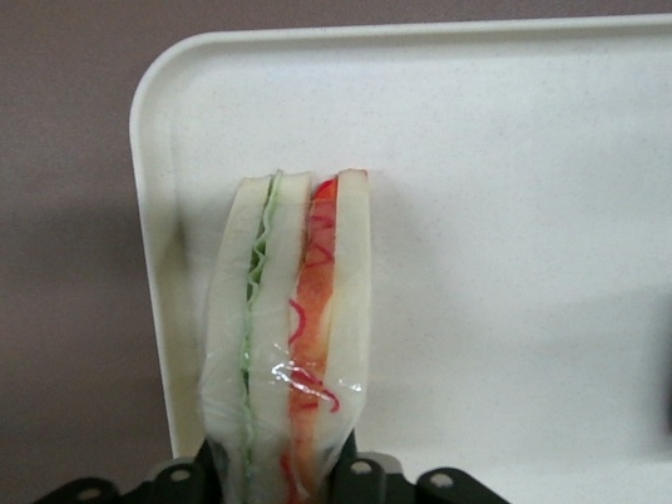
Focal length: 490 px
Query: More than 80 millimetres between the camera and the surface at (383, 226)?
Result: yep
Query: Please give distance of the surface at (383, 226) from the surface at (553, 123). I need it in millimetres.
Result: roughly 74 millimetres
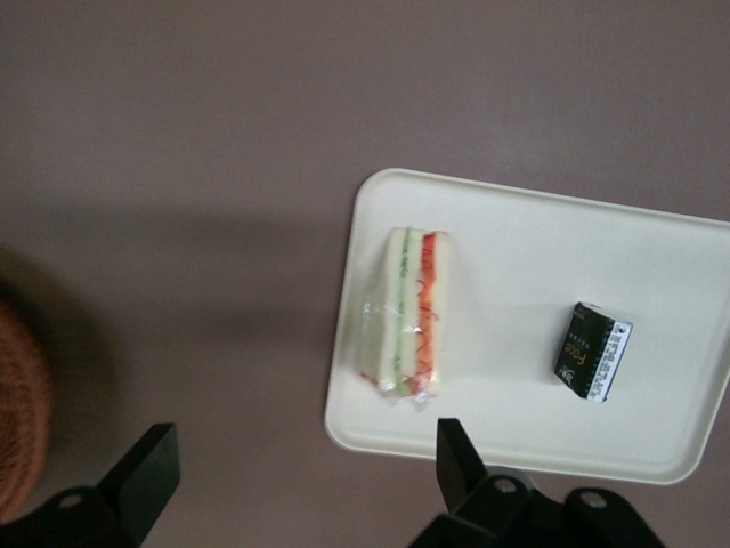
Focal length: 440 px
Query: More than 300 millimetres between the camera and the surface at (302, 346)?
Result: yep
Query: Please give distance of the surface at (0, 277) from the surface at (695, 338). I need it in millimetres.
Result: roughly 638 millimetres
